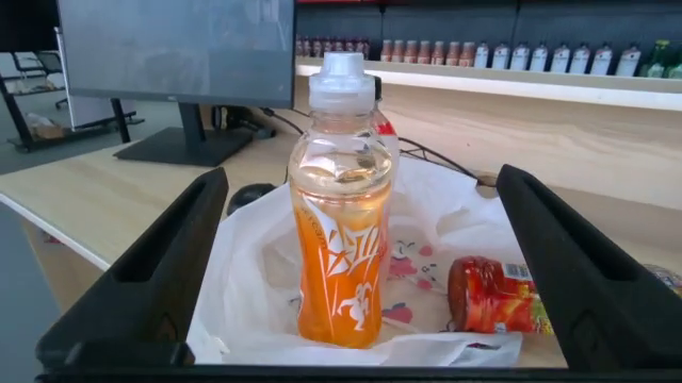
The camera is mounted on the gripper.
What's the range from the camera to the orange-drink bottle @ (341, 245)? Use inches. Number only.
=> 9
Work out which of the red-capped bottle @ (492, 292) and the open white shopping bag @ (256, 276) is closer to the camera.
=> red-capped bottle
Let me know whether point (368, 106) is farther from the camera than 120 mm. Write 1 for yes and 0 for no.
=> 1
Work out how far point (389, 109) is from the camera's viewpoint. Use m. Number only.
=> 0.71
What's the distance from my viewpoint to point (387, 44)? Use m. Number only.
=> 2.17
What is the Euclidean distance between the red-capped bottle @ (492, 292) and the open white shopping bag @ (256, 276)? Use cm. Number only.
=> 23
